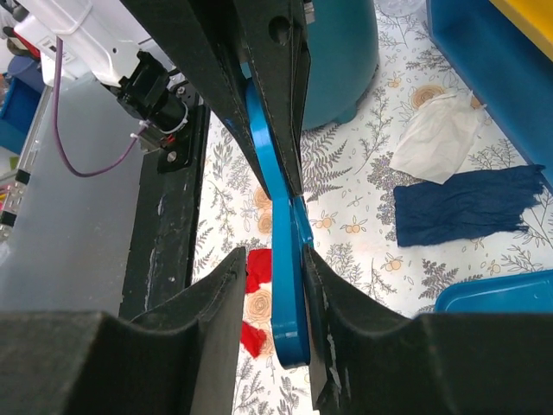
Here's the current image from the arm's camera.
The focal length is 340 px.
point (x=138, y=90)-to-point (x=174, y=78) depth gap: 16.5 centimetres.
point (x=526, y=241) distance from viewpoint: 31.5 centimetres.
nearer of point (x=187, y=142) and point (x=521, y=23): Point (x=521, y=23).
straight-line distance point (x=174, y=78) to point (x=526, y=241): 62.4 centimetres.
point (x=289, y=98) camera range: 13.7 centimetres.
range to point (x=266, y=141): 14.1 centimetres.
